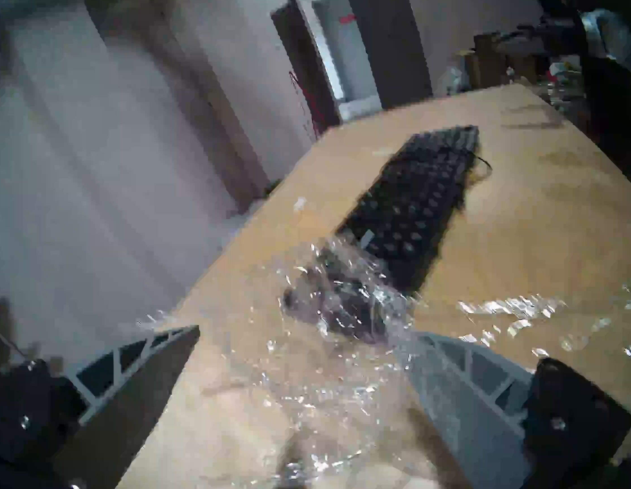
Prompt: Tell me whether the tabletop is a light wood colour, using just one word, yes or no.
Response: Yes

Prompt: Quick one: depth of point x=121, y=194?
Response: Around 134.0 cm

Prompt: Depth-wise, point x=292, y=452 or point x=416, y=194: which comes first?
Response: Point x=292, y=452

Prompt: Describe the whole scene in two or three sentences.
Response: A gripper with two grey ribbed fingers is open over a light wooden table, with crumpled clear plastic in front of it. A black keyboard lies on the table beyond, partly covered by the plastic. Pale walls, a doorway and a cluttered area are visible in the background.

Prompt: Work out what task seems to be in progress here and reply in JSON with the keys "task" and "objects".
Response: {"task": "handling or removing clear plastic wrap near a keyboard on a table", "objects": ["clear plastic wrap", "black keyboard"]}

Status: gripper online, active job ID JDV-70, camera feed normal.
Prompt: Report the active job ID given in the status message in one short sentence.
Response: The active job ID is JDV-70.

